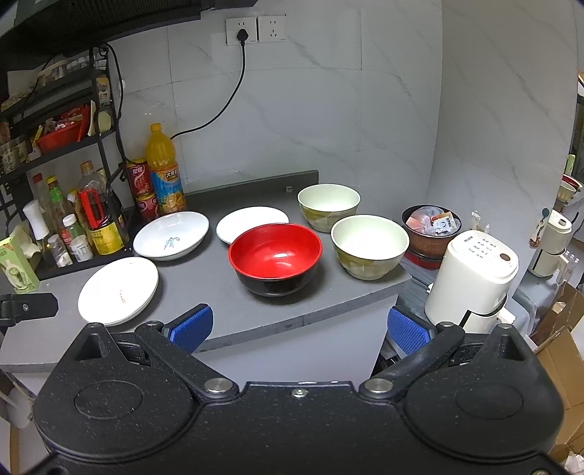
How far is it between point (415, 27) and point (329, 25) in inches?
13.68

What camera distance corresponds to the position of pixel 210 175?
0.752 metres

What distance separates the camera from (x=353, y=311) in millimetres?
492

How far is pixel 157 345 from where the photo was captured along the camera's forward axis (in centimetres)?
7.0

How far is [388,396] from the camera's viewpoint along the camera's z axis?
51 mm

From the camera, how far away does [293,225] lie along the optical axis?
521mm

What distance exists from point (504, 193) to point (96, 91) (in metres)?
1.191

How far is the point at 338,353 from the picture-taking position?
561 millimetres

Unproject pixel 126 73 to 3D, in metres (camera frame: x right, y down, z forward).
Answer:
(-0.458, -0.436, 0.502)

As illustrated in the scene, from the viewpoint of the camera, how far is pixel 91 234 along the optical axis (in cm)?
51.4

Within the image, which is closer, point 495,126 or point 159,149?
point 159,149

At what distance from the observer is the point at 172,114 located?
617mm

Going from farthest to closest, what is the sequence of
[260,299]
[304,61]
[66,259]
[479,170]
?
1. [479,170]
2. [304,61]
3. [66,259]
4. [260,299]

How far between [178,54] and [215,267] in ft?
1.829

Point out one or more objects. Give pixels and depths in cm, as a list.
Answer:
- white appliance (472, 275): 52.0 cm
- red-and-black bowl (276, 257): 52.6 cm

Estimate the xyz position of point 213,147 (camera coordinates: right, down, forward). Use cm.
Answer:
(-24.7, -26.1, 71.2)

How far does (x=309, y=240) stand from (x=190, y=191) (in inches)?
17.79

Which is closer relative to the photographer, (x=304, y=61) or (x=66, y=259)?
(x=66, y=259)
